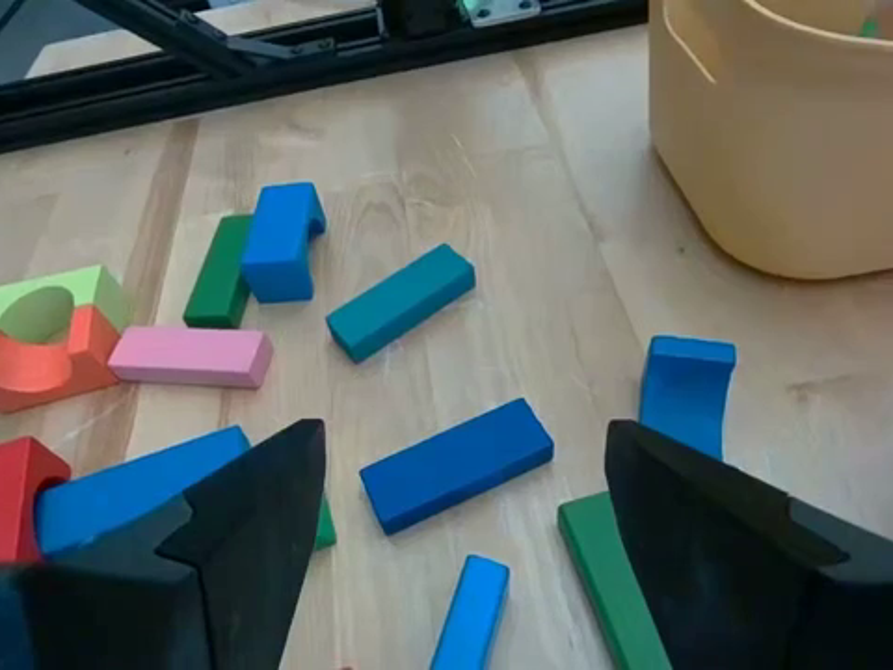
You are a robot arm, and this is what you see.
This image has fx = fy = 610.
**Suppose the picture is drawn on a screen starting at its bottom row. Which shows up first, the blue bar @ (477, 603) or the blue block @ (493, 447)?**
the blue bar

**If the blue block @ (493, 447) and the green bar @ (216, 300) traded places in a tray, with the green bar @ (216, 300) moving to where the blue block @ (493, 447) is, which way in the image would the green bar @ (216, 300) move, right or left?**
right

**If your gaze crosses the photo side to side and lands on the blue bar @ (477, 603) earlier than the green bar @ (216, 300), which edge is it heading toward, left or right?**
left

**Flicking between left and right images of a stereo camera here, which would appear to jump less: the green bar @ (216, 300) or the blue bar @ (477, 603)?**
the green bar

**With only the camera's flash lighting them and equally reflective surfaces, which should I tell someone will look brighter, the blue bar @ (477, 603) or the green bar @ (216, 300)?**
the blue bar

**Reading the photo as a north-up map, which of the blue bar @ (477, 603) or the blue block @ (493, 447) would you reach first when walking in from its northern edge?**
the blue block

